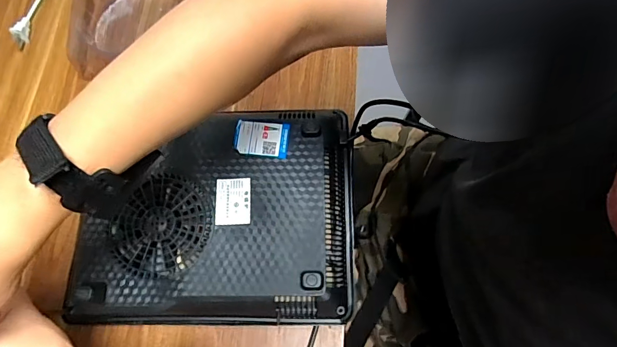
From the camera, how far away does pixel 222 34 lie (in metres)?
0.234

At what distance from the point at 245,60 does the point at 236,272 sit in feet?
0.842

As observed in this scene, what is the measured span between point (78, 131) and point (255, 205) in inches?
9.37

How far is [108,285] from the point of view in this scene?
1.436 feet

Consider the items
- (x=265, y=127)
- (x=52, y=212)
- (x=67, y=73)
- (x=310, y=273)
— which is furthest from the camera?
(x=67, y=73)

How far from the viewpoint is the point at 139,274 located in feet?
1.441

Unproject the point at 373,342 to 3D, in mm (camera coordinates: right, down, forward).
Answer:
(108, 279, 632)

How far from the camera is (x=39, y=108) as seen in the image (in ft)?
1.814

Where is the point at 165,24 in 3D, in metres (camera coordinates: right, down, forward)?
(-0.092, -0.096, 0.245)

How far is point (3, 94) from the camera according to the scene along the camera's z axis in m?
0.560

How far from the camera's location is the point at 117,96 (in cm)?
23.3

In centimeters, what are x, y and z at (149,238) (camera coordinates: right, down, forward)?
(-18.4, 7.5, 44.2)

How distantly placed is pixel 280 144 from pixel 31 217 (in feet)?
0.911

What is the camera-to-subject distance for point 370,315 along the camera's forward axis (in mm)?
642

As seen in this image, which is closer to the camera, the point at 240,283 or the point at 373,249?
the point at 240,283

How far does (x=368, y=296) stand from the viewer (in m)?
0.630

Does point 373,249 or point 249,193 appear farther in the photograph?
point 373,249

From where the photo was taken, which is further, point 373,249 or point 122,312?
point 373,249

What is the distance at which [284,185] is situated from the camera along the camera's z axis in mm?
453

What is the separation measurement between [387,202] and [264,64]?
455 millimetres

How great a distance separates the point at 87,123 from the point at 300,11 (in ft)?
0.492

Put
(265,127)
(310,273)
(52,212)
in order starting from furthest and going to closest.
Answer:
1. (265,127)
2. (310,273)
3. (52,212)

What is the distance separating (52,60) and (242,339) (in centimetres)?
49.8
